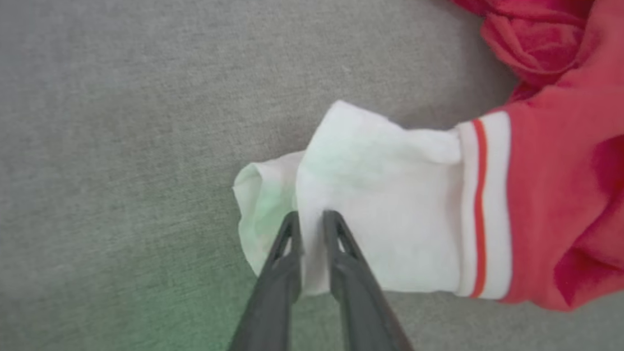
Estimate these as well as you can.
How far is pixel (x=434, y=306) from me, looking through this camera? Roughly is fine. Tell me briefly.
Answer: Pixel (x=434, y=306) has a depth from the camera of 0.13 m.
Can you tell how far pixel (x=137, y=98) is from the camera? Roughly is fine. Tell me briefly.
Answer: From where the picture was taken, pixel (x=137, y=98) is about 0.13 m away.
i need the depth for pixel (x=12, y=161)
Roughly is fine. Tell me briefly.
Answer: The camera sees pixel (x=12, y=161) at a depth of 0.11 m.
